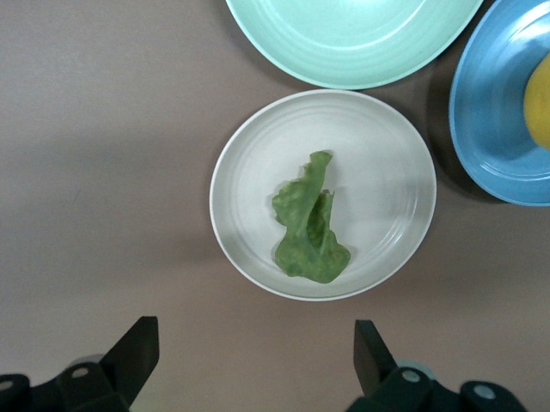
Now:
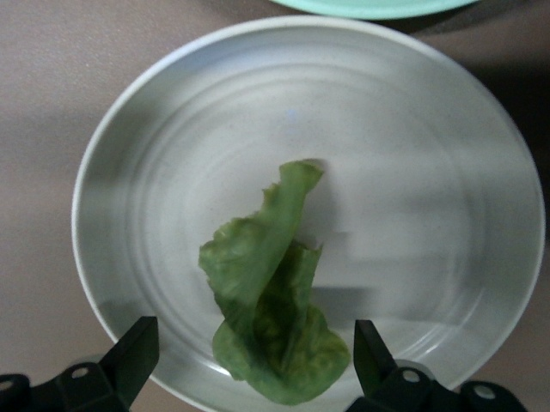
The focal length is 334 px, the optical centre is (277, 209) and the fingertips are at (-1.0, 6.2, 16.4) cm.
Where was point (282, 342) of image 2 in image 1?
[319, 239]
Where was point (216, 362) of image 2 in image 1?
[276, 267]
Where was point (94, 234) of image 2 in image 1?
[216, 196]
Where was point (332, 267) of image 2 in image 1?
[338, 205]
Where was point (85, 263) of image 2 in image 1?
[212, 211]
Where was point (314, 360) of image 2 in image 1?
[333, 254]
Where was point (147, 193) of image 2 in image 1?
[240, 173]
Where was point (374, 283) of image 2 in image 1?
[360, 211]
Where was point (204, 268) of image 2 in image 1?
[275, 208]
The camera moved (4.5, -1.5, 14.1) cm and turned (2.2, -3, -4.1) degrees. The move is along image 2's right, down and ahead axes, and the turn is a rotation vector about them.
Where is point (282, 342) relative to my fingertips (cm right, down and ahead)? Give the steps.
Match in image 1: (319, 239)
Lens distortion: small
Without the rotation = (319, 239) rotated by (-2.2, 3, 4.1) degrees = (334, 256)
Disparity in y = 256 - 342 = -86 px
Pixels from centre = 256 - 209 = 47 px
Depth = (focal length * move down - pixels from centre * move ahead) / disparity = (334 * (-1.5) - 47 * 14.1) / (-86) = (-501 - 662.7) / (-86) = -1163.7 / (-86) = 13.5 cm
Right of the camera = (x - centre x) * depth / focal length = (282 - 277) * 13.5 / 334 = 0.2 cm
Down from the camera = (y - centre y) * depth / focal length = (342 - 209) * 13.5 / 334 = 5.4 cm
From the fingertips = (right, down, depth) - fingertips = (0.2, 5.4, 13.5) - (-1.0, 6.2, 16.4) = (1.2, -0.8, -2.9) cm
Between the fingers? maybe
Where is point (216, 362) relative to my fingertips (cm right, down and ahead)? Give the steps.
Match in image 1: (276, 267)
Lens distortion: small
Without the rotation = (276, 267) rotated by (-2.2, 3, 4.1) degrees = (289, 281)
Disparity in y = 281 - 362 = -81 px
Pixels from centre = 281 - 209 = 72 px
Depth = (focal length * move down - pixels from centre * move ahead) / disparity = (334 * (-1.5) - 72 * 14.1) / (-81) = (-501 - 1015.2) / (-81) = -1516.2 / (-81) = 18.7 cm
Right of the camera = (x - centre x) * depth / focal length = (216 - 277) * 18.7 / 334 = -3.4 cm
Down from the camera = (y - centre y) * depth / focal length = (362 - 209) * 18.7 / 334 = 8.6 cm
From the fingertips = (right, down, depth) - fingertips = (-3.4, 8.6, 18.7) - (-1.0, 6.2, 16.4) = (-2.4, 2.4, 2.3) cm
Between the fingers? no
